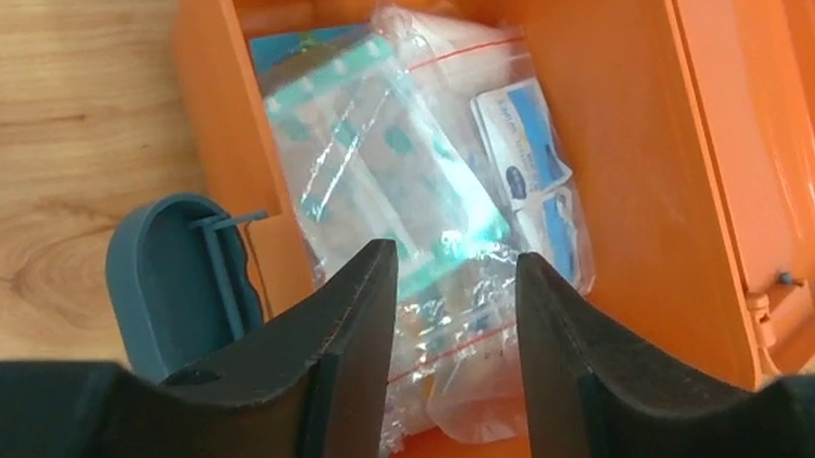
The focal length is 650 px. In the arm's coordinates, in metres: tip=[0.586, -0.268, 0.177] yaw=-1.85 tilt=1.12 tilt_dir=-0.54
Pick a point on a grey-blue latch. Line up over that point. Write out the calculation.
Grey-blue latch: at (170, 284)
Going straight down, the gripper lands at: (291, 273)
Gap right in the image ~ -0.058 m
Gap up in the image ~ -0.007 m
Image right, in the arm's axes = (cos(yaw), sin(yaw)) = (cos(-1.85), sin(-1.85)) = (-0.276, -0.961)
Image up, in the arm's axes = (-sin(yaw), cos(yaw)) = (0.961, -0.276)
Move = gap right * image right + gap up * image up = -0.058 * (-0.276, -0.961) + (-0.007) * (0.961, -0.276) = (0.009, 0.058) m
New position = tip + move = (0.586, -0.268) + (0.009, 0.058) = (0.595, -0.210) m
Distance to move = sqrt(0.009**2 + 0.058**2) = 0.059 m
Lined up before the move (within 0.02 m)? 0.059 >= 0.02, so no
